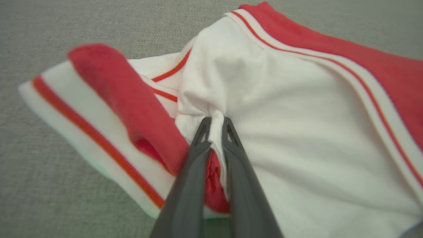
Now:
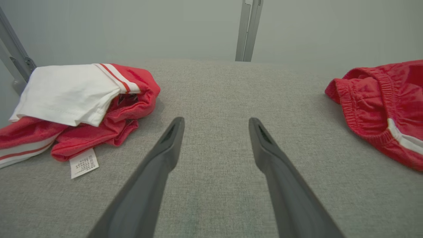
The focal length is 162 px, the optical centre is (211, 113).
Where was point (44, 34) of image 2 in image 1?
out of view
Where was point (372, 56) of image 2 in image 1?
out of view
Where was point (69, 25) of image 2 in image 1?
out of view
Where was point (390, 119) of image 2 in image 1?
out of view
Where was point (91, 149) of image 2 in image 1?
out of view
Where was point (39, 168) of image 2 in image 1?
out of view
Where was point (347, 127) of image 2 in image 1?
out of view
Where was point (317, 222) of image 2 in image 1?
on the gripper
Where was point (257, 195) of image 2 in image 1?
out of view
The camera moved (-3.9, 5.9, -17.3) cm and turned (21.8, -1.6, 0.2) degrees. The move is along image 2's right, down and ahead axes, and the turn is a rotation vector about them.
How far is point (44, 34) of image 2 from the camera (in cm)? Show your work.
Same point in image 1: out of view, so can't triangulate
Depth ≈ 64.9 cm
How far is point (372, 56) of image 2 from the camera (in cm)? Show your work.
Same point in image 1: out of view, so can't triangulate
Depth ≈ 69.2 cm
